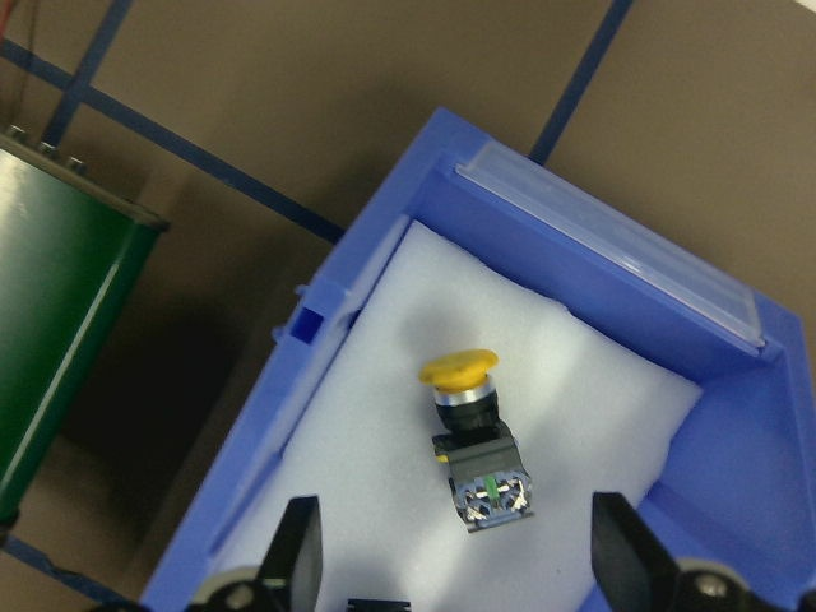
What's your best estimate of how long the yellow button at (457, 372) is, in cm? Roughly 3.8 cm
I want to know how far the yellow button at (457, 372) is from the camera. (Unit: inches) Roughly 11.3 in
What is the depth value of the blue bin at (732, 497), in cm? Roughly 26.4 cm
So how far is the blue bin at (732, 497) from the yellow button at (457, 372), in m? Roughly 0.135 m
